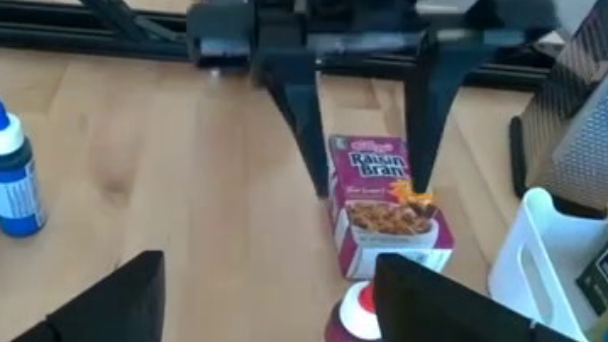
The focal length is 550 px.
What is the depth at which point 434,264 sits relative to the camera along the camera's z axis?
414 millimetres

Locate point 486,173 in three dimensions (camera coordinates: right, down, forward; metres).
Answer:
(0.168, 0.003, 0.544)

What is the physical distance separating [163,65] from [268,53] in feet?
1.150

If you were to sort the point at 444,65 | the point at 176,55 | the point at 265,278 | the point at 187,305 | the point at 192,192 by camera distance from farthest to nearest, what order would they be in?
the point at 176,55 → the point at 192,192 → the point at 265,278 → the point at 187,305 → the point at 444,65

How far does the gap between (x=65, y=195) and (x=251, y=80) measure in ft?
0.797

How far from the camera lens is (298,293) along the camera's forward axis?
401 mm

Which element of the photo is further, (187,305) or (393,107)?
(393,107)

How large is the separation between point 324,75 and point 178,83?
16.3 centimetres

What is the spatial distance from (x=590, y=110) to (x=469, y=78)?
19.7 centimetres

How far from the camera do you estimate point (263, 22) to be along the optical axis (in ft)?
0.884

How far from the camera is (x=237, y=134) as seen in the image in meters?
0.519

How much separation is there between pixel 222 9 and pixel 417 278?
201 millimetres

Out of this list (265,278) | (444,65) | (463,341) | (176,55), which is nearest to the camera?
(463,341)

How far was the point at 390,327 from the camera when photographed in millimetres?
101

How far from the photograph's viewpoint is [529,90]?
0.664m

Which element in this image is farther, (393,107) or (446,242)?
(393,107)

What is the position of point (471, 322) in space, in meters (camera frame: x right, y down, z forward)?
(0.022, 0.021, 0.078)

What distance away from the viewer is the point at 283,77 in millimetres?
272

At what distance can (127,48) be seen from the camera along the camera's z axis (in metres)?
0.574

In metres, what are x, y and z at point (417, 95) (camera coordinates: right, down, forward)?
(0.058, -0.040, 0.302)

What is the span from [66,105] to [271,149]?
0.202 metres

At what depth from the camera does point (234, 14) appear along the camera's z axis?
0.263 m

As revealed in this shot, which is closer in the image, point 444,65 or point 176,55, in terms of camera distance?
point 444,65
